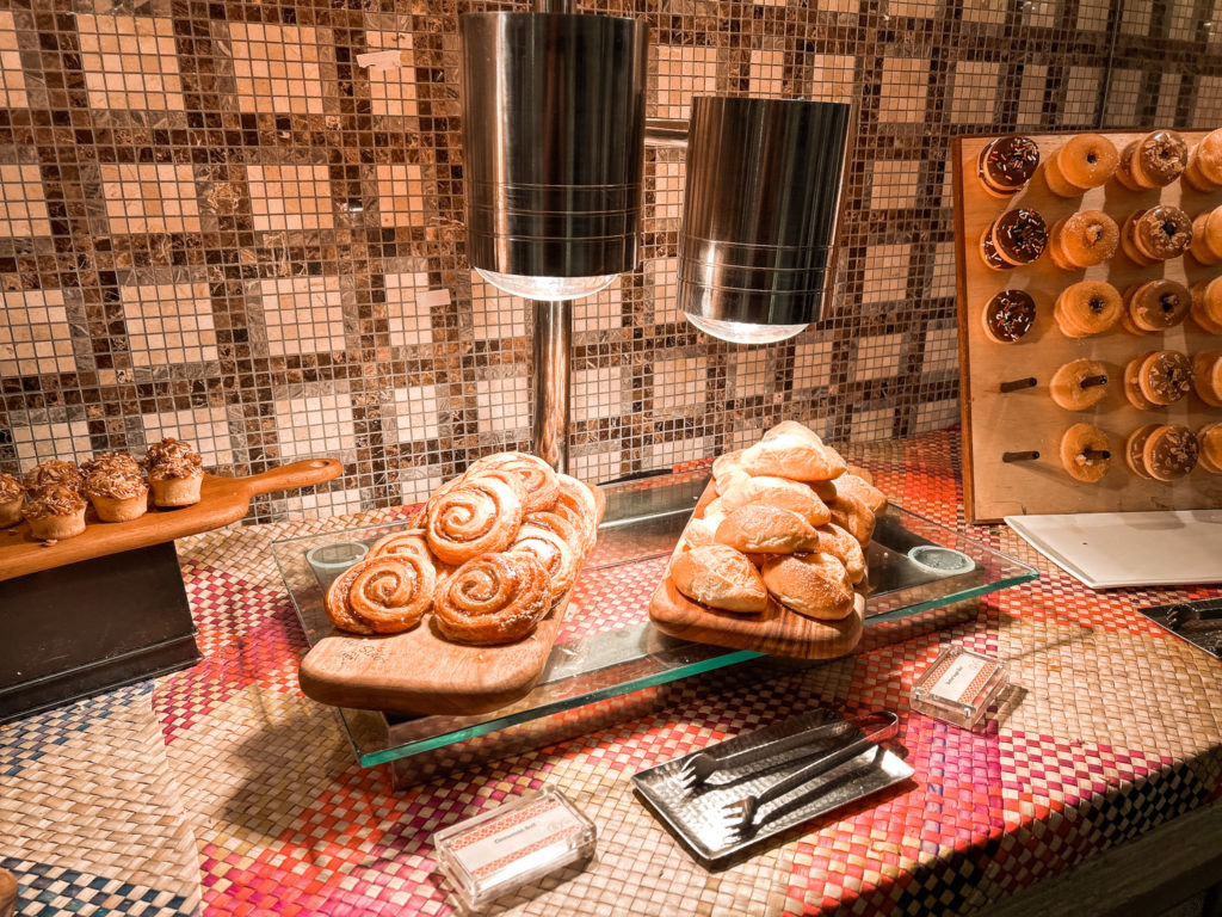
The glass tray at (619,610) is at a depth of one hundred twenty-three centimetres.
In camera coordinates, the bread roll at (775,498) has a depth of one hundred twenty-six centimetres.
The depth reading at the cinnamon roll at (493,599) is one hundred eight centimetres.
